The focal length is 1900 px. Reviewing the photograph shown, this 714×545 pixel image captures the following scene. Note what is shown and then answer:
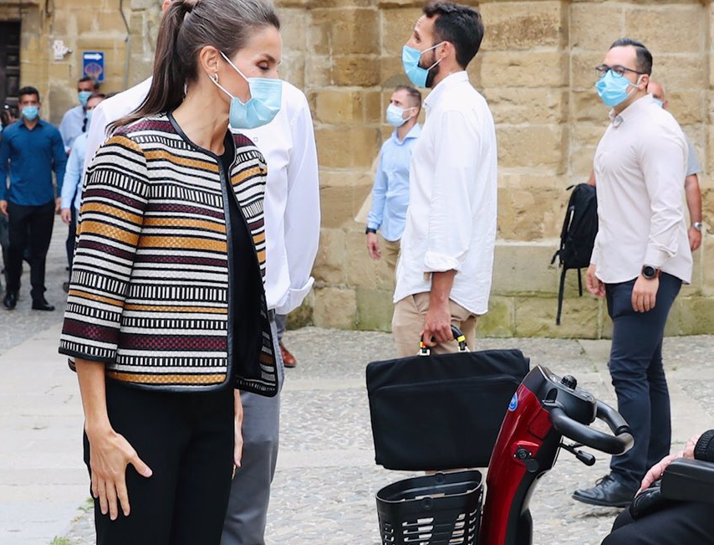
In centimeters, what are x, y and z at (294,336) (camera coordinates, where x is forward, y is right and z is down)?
(1458, -48, 49)

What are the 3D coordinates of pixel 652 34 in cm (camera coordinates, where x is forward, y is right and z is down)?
(1393, 215, -173)

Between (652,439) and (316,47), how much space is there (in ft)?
24.2

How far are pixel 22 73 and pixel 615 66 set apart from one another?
31.6 metres

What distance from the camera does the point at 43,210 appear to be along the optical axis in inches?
661

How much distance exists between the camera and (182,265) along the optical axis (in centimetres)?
396

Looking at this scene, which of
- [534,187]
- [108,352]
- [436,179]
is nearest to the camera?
[108,352]

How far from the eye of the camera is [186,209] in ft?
13.1

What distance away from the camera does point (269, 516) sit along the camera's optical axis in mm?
8092

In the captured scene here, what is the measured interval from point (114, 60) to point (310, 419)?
95.6 feet

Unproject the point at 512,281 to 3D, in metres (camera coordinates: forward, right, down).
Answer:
(13.75, 1.13, 0.07)

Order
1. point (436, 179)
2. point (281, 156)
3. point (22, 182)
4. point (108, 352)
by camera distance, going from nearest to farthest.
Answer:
1. point (108, 352)
2. point (281, 156)
3. point (436, 179)
4. point (22, 182)

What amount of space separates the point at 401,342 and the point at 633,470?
1.13 meters

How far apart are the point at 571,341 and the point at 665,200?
587 cm

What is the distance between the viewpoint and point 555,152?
13706 millimetres

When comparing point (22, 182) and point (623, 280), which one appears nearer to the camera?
point (623, 280)

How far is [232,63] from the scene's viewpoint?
408 centimetres

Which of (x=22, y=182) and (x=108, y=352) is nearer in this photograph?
(x=108, y=352)

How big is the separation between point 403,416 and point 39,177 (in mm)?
12848

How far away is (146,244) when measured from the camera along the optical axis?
3953 mm

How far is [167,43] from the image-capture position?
4146mm

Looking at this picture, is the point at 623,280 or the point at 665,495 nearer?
the point at 665,495

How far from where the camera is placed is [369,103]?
15.1 m
